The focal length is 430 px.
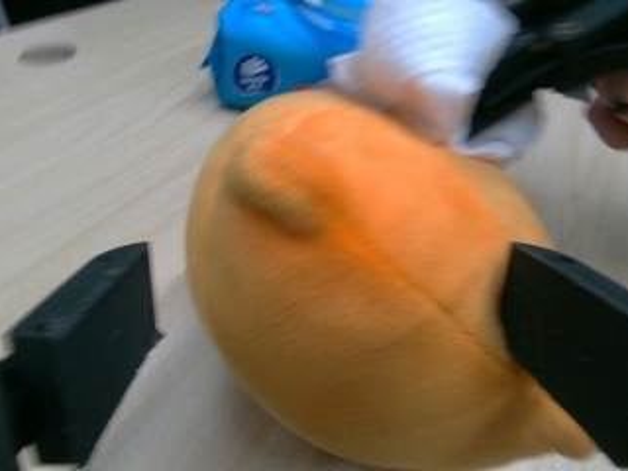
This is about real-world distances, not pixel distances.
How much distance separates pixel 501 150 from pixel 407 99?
0.047 m

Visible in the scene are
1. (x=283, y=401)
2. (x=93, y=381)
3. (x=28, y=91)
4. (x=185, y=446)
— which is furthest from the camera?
(x=28, y=91)

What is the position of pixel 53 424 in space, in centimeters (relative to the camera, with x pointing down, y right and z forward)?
(2.9, -4.0, 6.2)

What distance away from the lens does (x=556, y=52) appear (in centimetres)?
12.7

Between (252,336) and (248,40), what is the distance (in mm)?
245

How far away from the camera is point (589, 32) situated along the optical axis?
12.2 centimetres

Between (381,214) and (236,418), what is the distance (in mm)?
103

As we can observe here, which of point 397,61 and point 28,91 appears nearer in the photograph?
point 397,61

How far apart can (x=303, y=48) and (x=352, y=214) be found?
0.735 ft

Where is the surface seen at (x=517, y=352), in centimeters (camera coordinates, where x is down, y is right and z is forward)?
(2.3, 4.0, 8.7)

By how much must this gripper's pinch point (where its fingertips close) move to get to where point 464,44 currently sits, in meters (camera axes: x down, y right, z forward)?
(-0.059, 0.038, 0.003)

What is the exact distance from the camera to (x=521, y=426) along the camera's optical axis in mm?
89

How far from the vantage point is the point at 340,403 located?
10.2 centimetres

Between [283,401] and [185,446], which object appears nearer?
[283,401]

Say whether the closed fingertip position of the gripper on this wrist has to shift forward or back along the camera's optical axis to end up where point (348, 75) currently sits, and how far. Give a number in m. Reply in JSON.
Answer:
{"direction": "forward", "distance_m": 0.020}

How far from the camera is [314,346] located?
0.099 metres

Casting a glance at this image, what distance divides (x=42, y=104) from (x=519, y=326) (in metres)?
0.358

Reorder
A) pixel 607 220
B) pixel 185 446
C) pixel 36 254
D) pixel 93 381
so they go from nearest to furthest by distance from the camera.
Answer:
pixel 93 381 < pixel 185 446 < pixel 36 254 < pixel 607 220

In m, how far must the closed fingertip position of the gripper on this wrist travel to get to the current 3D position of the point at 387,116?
0.047

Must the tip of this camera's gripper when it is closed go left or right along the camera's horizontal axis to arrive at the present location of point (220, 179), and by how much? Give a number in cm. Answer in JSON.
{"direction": "left", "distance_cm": 2.3}

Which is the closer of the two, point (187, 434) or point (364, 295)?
point (364, 295)

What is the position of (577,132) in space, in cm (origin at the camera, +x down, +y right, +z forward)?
(-8.0, 20.4, 34.2)

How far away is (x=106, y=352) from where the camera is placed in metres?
0.073

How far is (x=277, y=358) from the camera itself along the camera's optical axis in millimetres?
102

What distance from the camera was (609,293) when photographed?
2.75 inches

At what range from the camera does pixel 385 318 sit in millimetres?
97

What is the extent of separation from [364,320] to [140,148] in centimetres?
23.7
